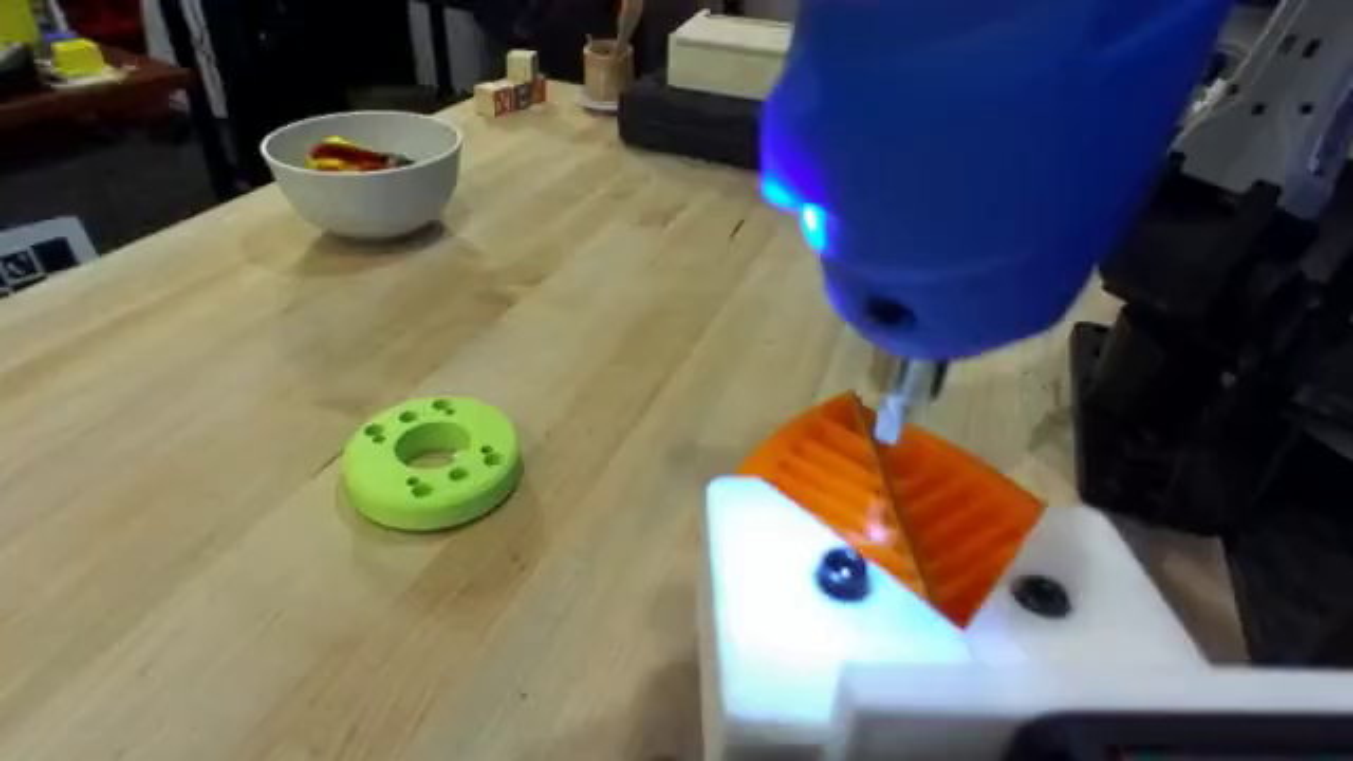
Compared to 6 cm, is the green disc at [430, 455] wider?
yes
